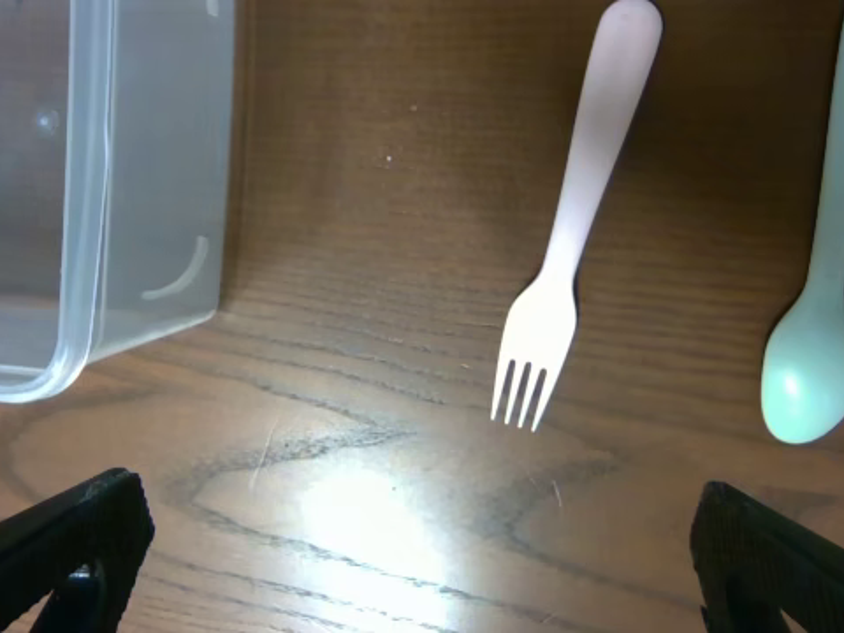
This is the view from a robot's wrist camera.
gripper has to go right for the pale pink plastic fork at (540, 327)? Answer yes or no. yes
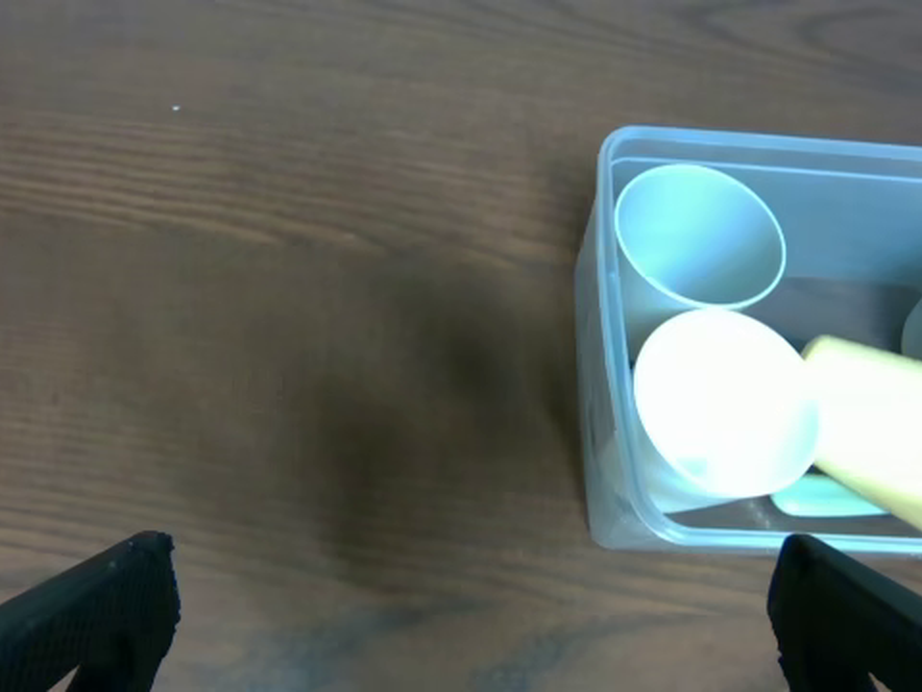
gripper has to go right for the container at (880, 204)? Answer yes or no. yes
